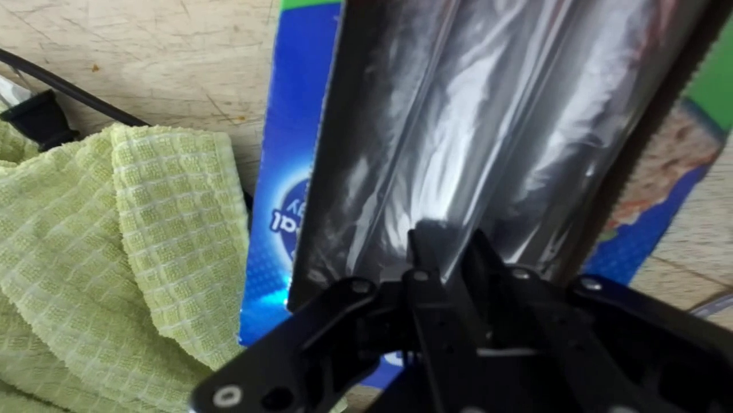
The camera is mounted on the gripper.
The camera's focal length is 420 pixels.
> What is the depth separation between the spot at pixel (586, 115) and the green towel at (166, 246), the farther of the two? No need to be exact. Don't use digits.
seven centimetres
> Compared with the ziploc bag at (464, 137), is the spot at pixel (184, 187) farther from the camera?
yes
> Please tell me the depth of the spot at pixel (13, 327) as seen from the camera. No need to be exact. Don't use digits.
twenty-one centimetres
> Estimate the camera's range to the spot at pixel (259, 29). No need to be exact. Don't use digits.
nineteen centimetres
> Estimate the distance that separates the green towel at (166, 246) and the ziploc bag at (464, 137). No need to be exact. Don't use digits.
sixteen centimetres
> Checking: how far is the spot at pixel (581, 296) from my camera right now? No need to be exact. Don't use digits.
twelve centimetres
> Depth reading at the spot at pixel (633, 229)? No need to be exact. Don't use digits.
twelve centimetres
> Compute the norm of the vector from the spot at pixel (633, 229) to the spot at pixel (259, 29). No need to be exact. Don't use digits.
seventeen centimetres
